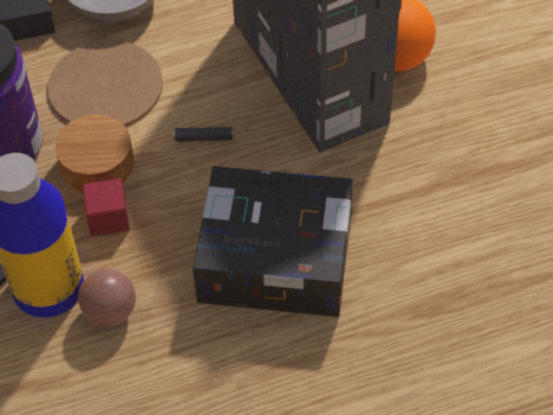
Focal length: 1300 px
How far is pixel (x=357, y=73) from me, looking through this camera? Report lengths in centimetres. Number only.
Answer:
93.2
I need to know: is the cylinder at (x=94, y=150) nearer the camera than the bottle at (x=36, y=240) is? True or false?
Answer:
false
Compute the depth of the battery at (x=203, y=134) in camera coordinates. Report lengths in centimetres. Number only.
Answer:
98.9
